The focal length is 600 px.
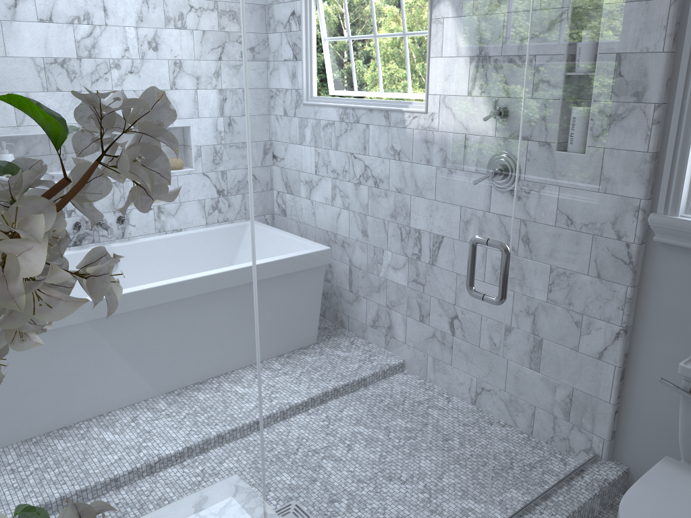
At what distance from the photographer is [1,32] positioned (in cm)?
470

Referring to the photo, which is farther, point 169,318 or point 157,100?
point 169,318

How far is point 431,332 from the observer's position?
3.99m

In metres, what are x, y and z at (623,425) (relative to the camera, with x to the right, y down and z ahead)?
(1.09, 0.65, 2.35)

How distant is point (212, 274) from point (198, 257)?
74 centimetres

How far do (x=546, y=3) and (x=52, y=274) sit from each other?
16.0 ft

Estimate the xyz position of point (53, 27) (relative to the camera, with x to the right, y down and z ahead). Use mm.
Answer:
(-2358, -1872, 4834)

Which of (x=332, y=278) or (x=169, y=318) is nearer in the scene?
(x=169, y=318)

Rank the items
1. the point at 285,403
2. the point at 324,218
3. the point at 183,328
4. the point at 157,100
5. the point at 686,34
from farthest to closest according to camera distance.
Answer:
the point at 324,218, the point at 183,328, the point at 285,403, the point at 686,34, the point at 157,100

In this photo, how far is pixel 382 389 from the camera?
379 cm

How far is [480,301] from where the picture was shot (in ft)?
13.0

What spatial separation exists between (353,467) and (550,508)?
1251mm

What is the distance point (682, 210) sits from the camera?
2.03 metres

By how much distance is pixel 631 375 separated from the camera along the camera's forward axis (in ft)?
7.49

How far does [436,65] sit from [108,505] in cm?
444

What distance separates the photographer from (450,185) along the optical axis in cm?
428

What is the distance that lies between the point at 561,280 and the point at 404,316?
1085 millimetres

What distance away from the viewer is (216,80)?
17.0 ft

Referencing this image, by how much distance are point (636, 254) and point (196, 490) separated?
240 cm

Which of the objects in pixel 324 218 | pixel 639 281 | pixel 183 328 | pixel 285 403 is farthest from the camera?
pixel 324 218

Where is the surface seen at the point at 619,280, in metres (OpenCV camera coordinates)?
(1.95, 0.16, 4.26)

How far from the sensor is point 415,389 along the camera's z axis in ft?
12.6

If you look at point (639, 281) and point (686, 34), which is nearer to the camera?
point (686, 34)
